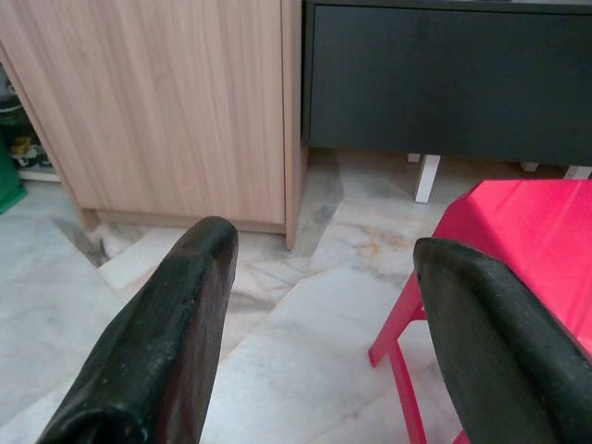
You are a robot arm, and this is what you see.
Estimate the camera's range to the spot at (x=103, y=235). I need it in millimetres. 1004
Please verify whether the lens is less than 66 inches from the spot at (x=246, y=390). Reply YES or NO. YES
